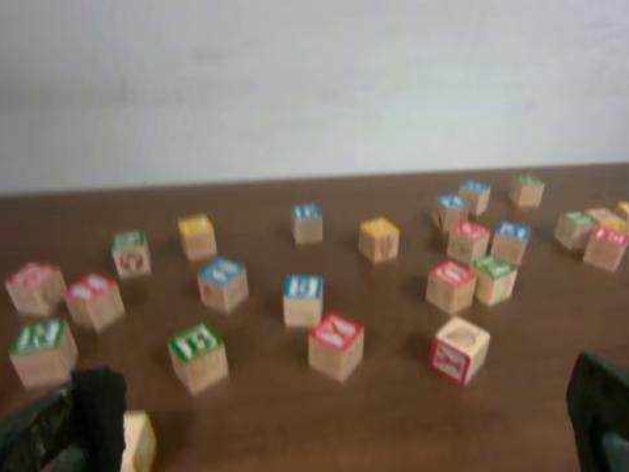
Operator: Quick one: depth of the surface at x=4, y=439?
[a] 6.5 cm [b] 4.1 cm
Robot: a
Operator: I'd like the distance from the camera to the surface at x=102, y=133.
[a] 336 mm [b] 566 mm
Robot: b
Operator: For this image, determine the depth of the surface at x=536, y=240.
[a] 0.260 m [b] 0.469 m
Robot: b
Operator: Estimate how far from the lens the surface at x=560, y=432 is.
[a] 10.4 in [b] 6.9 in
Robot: a
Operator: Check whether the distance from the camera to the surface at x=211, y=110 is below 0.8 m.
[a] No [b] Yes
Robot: b
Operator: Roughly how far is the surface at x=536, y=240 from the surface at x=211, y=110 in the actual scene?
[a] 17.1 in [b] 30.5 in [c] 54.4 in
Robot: a
